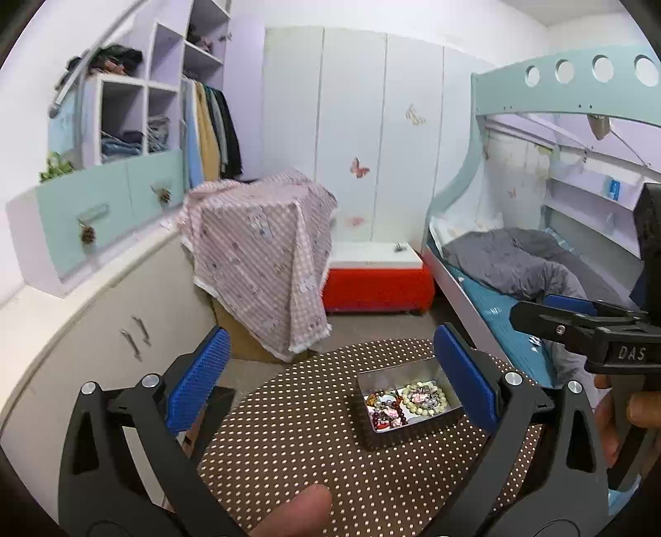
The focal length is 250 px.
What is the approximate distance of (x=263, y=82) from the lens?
4.174 feet

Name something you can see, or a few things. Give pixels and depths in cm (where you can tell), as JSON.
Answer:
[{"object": "pale green bead bracelet", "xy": [426, 397]}, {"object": "brown polka-dot cloth", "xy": [314, 417], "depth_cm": 30.5}, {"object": "dark red bead bracelet", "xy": [386, 413]}, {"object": "grey duvet", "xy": [508, 260], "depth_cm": 116.2}, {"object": "silver metal tin", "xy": [403, 372], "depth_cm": 32.4}]

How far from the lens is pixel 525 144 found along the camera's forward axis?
1402mm

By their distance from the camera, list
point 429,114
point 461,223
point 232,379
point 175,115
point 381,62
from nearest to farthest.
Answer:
1. point 175,115
2. point 232,379
3. point 381,62
4. point 429,114
5. point 461,223

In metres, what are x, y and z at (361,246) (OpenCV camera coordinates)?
(0.194, -0.058, 1.661)

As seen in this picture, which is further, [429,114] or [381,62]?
[429,114]

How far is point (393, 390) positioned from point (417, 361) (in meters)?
0.068

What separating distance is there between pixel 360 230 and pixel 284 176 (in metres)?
0.624

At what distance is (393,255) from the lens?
1.546m

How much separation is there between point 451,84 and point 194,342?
6.765 ft

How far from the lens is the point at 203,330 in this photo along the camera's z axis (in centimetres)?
101.9

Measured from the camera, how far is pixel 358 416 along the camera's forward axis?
1.011 feet

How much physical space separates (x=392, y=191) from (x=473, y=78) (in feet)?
3.386

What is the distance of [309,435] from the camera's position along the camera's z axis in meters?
0.279

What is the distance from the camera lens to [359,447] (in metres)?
0.261

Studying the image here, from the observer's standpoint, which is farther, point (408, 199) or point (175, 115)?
point (408, 199)

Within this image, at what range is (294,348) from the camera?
96.9cm

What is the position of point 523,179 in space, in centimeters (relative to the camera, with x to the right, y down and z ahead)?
(149.4, -59.2, 151.9)
